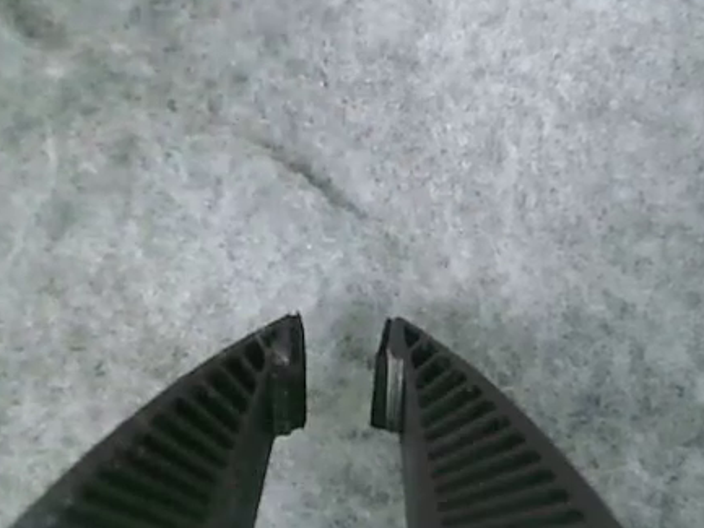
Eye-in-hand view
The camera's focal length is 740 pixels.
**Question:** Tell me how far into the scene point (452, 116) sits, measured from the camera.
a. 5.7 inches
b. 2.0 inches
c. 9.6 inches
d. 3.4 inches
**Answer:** a.

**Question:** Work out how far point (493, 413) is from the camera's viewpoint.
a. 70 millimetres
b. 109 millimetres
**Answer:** b.

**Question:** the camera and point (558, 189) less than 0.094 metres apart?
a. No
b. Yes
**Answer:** a.

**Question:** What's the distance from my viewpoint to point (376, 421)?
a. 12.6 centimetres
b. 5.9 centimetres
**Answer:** a.

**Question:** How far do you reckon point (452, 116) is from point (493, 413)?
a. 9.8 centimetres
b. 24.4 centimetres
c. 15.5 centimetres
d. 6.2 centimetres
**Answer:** d.

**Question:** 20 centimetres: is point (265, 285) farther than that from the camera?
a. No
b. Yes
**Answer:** a.

